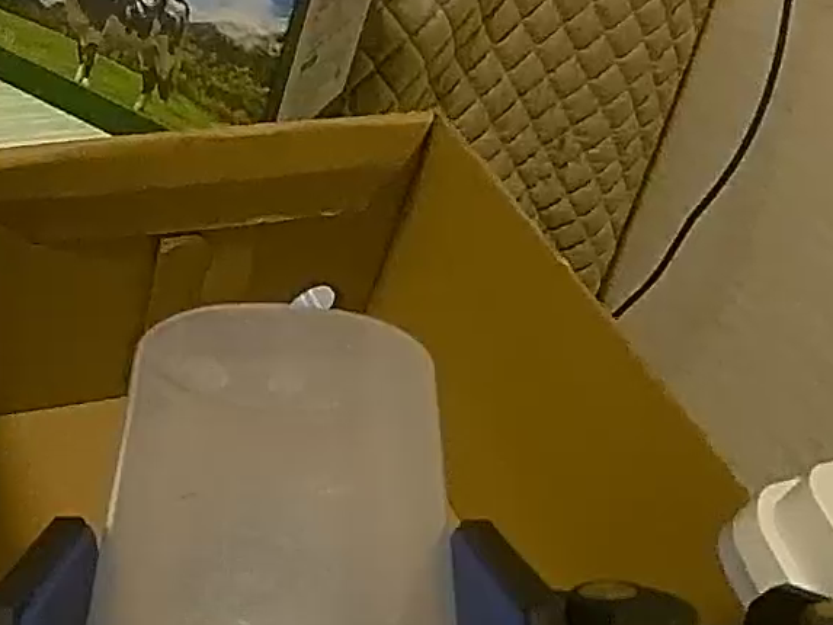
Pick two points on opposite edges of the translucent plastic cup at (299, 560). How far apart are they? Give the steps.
Physical span ≈ 4.5 cm
Opposite edges: (97, 577), (453, 548)
Span in the image = sqrt((453 - 97)^2 + (577 - 548)^2) = 357 px
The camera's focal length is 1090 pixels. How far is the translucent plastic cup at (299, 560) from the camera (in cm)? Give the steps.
Distance = focal length * physical span / span in the image = 1090 * 4.5 / 357 = 13.7 cm
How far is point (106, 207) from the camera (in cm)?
36.3
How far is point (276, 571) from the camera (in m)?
0.127
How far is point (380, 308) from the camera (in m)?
0.468
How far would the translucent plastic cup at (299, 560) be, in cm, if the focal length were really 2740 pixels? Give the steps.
Distance = focal length * physical span / span in the image = 2740 * 4.5 / 357 = 34.5 cm
